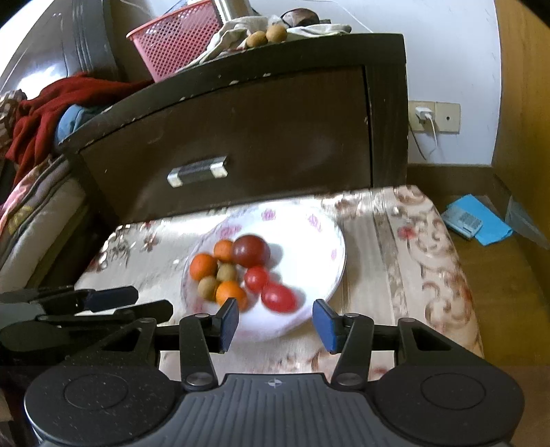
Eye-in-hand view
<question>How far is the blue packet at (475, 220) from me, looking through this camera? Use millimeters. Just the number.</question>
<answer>584</answer>
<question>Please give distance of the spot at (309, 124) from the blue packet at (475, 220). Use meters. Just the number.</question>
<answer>0.638</answer>
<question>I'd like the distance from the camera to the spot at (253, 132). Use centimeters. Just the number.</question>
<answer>28.8</answer>
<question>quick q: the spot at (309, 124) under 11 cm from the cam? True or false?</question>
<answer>False</answer>
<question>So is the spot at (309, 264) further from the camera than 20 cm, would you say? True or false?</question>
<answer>True</answer>
